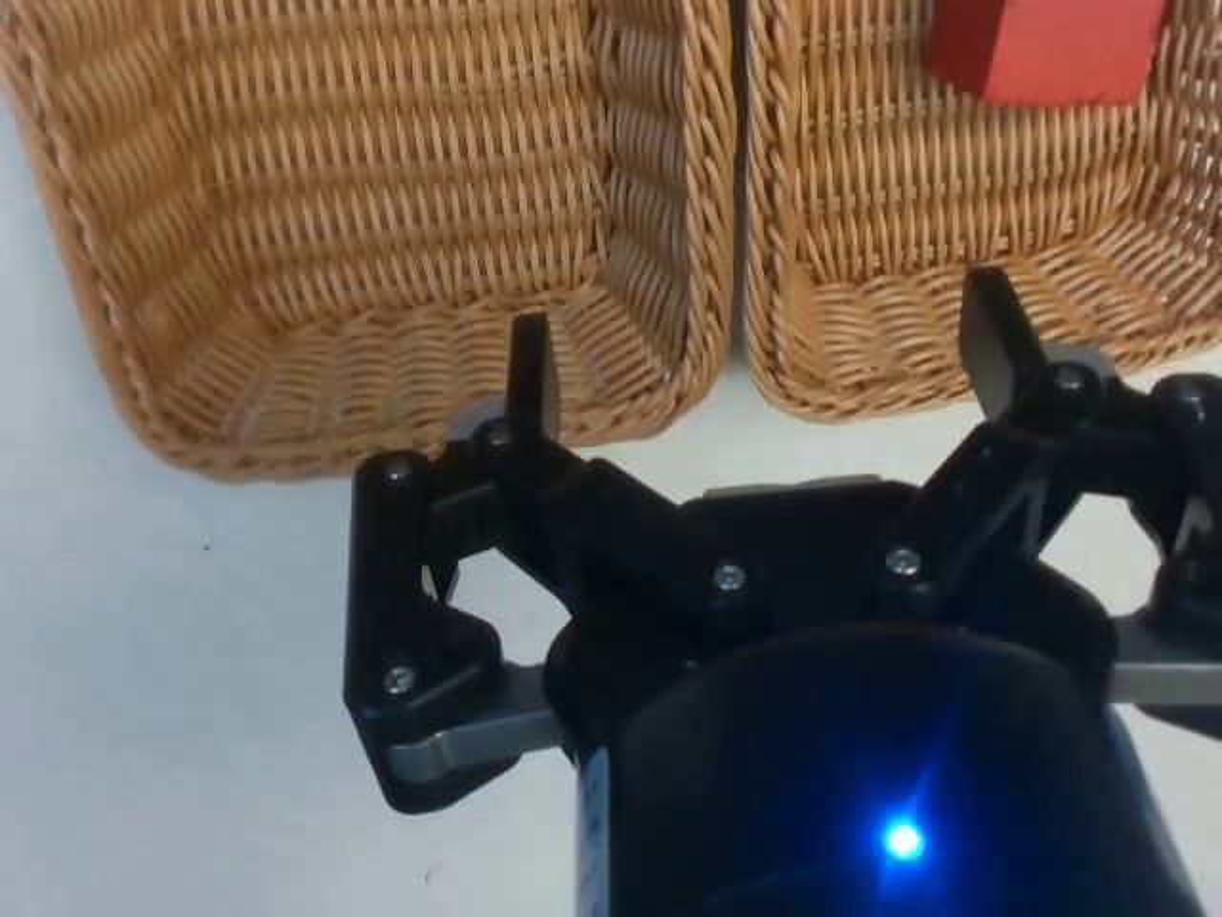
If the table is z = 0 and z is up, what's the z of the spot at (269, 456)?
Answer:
60 mm
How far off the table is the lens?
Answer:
400 mm
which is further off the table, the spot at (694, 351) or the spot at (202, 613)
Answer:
the spot at (694, 351)
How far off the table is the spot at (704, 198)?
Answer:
57 mm
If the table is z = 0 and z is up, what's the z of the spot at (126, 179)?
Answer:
38 mm
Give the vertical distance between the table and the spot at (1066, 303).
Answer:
28 mm
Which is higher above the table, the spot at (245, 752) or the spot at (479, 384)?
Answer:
the spot at (479, 384)
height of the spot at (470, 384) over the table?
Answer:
38 mm
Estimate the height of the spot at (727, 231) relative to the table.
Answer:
57 mm
